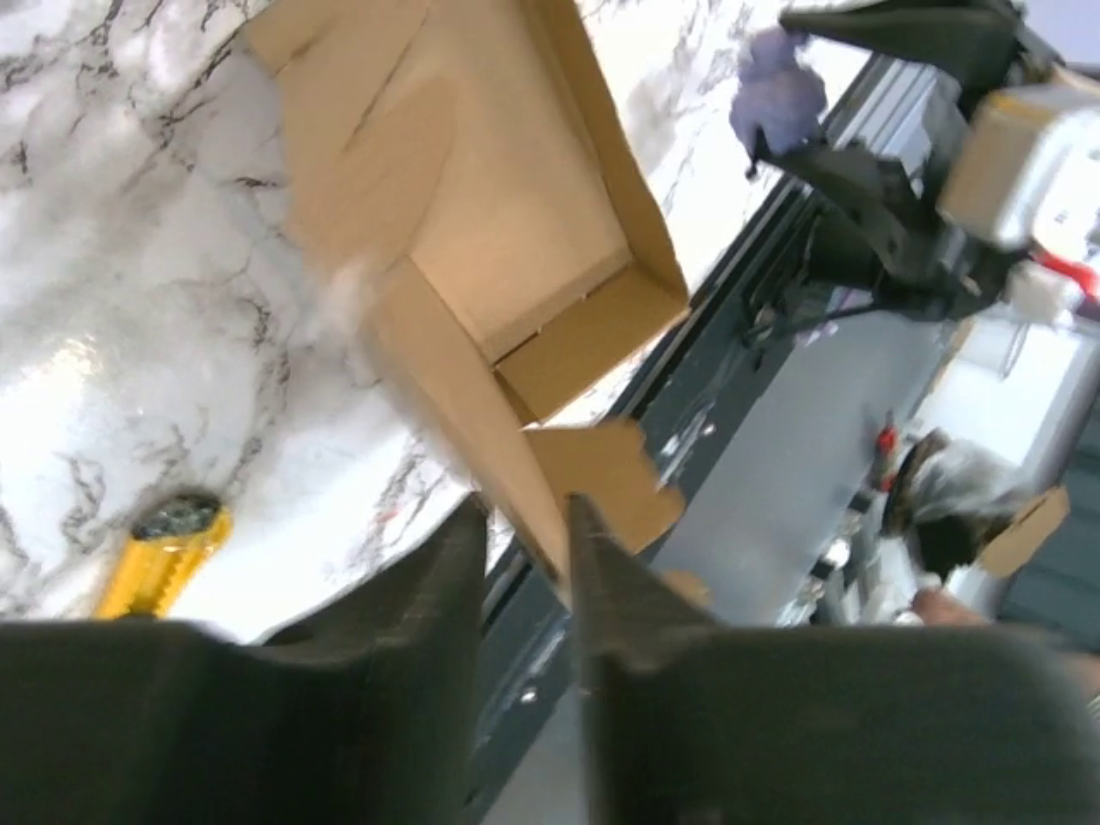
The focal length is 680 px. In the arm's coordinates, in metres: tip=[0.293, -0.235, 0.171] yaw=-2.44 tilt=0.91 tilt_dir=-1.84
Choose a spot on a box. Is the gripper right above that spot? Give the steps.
Box: at (464, 171)
Going straight down, the gripper lands at: (232, 359)
Gap right in the picture: about 0.106 m
Gap up in the picture: about 0.061 m
Picture right, in the arm's axes = (cos(yaw), sin(yaw)) = (cos(-2.44), sin(-2.44)) = (-0.764, -0.645)
Picture up, in the arm's axes = (-sin(yaw), cos(yaw)) = (0.645, -0.764)
Move = gap right * picture right + gap up * picture up = 0.106 * (-0.764, -0.645) + 0.061 * (0.645, -0.764) = (-0.042, -0.115) m
New position = tip + move = (0.293, -0.235) + (-0.042, -0.115) = (0.251, -0.350) m
Distance to move = sqrt((-0.042)^2 + (-0.115)^2) = 0.122 m
Lined up (within 0.02 m)? 0.122 >= 0.02, so no
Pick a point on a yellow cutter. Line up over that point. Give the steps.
Yellow cutter: at (174, 537)
Going straight down, the gripper lands at: (232, 359)
Gap right in the picture: about -0.034 m
Gap up in the picture: about -0.058 m
Picture right, in the arm's axes = (cos(yaw), sin(yaw)) = (cos(-2.44), sin(-2.44)) = (-0.764, -0.645)
Picture up, in the arm's axes = (-sin(yaw), cos(yaw)) = (0.645, -0.764)
Move = gap right * picture right + gap up * picture up = -0.034 * (-0.764, -0.645) + (-0.058) * (0.645, -0.764) = (-0.011, 0.066) m
New position = tip + move = (0.293, -0.235) + (-0.011, 0.066) = (0.282, -0.169) m
Distance to move = sqrt((-0.011)^2 + 0.066^2) = 0.067 m
Lined up before the move (within 0.02 m)? 0.067 >= 0.02, so no
